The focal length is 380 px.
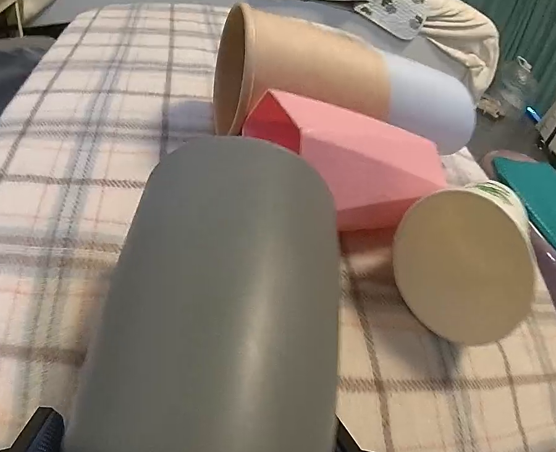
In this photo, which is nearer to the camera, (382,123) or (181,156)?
(181,156)

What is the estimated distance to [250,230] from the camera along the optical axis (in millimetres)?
95

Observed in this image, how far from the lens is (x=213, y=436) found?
0.06m

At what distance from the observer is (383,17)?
122.0cm

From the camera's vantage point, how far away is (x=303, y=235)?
0.339 ft

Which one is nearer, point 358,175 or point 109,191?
point 358,175

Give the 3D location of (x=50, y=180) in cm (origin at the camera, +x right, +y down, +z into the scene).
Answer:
(-11.8, -3.0, 17.7)

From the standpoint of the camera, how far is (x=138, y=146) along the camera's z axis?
0.21 meters

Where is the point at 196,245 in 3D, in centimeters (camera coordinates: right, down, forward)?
(-2.0, 0.5, 9.1)

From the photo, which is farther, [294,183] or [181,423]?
[294,183]

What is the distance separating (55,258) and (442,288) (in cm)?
17.6

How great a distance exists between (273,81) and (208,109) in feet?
0.30

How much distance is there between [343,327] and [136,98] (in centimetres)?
20.6

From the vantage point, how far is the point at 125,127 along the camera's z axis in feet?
0.73

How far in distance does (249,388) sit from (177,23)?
428 millimetres

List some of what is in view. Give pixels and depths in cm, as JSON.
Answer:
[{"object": "plaid-covered table", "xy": [12, 237], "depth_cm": 14.7}, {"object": "grey cup", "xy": [217, 318], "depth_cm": 7.9}]

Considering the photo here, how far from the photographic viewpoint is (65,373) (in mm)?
114

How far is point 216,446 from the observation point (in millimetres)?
63
